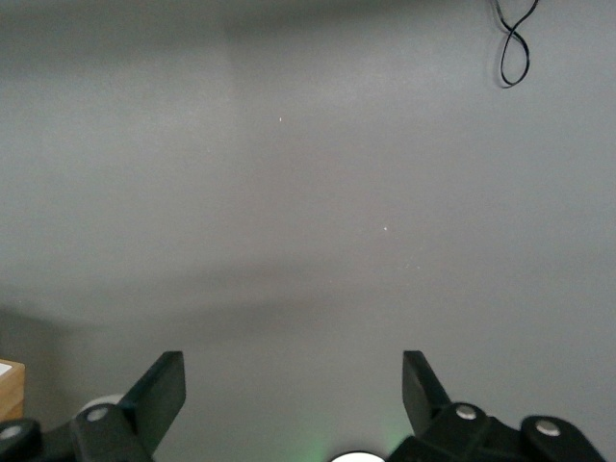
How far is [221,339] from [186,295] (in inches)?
3.94

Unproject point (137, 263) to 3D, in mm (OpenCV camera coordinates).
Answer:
(-293, 52, 627)

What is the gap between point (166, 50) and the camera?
1.789 ft

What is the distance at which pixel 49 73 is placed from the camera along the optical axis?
1.838 feet

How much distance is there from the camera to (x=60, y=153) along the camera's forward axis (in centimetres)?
58.8

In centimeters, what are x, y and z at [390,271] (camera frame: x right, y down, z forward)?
(13.1, 6.5, 61.2)

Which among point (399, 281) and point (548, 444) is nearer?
point (548, 444)

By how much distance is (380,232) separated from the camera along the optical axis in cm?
59.7

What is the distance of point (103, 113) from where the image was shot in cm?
57.1

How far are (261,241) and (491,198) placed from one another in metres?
0.369

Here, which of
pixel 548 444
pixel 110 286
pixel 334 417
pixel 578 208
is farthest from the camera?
pixel 334 417

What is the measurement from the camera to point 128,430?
0.310ft

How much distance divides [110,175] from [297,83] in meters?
0.332

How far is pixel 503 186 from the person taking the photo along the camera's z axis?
1.877ft

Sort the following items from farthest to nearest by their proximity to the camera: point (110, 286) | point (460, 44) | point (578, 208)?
point (110, 286)
point (578, 208)
point (460, 44)

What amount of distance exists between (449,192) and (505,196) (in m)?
0.088

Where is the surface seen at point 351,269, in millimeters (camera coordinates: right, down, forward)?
(68, 60, 613)

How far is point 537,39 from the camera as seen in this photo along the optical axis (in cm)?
52.2

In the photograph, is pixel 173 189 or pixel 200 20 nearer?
pixel 200 20

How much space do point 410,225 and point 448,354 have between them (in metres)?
0.242

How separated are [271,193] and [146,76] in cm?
25.6

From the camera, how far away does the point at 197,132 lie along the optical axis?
1.875 feet

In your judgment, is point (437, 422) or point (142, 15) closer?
point (437, 422)
